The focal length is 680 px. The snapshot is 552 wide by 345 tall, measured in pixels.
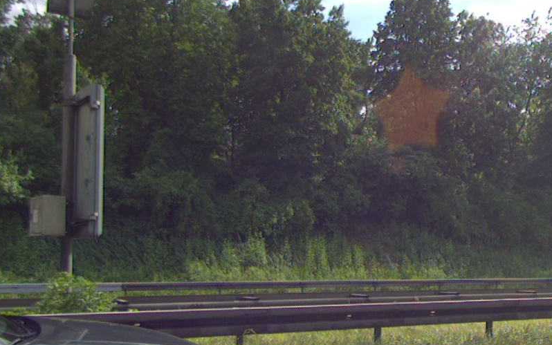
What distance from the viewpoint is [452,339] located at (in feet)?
29.0

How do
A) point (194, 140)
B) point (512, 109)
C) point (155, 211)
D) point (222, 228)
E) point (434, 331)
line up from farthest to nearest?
1. point (512, 109)
2. point (194, 140)
3. point (222, 228)
4. point (155, 211)
5. point (434, 331)

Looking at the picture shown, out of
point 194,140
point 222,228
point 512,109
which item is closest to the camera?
point 222,228

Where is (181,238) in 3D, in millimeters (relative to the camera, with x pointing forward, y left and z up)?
(34565, 4664, -3187)

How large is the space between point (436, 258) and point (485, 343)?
31.5m

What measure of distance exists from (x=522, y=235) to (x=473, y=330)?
39114mm

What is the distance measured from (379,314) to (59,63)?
16.0ft

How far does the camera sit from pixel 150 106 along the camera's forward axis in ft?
128

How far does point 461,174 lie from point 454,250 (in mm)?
11068

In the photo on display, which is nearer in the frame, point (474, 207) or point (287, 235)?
point (287, 235)

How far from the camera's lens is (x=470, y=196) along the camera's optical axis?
1869 inches

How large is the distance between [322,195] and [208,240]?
8.03 metres

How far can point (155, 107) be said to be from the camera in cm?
4444

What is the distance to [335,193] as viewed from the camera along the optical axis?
40.3 meters

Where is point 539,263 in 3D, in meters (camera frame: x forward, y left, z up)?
(42.80, -17.21, -5.64)

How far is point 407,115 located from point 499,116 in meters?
8.64

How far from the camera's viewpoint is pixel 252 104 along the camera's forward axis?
41.6 m

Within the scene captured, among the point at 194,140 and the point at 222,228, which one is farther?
the point at 194,140

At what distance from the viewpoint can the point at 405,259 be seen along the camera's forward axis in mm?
37884

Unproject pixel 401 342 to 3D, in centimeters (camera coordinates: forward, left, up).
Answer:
(855, -163, -211)

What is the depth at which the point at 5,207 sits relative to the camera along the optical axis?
32.7 meters

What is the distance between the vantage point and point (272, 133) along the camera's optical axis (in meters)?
38.8

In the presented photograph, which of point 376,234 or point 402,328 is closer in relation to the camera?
point 402,328
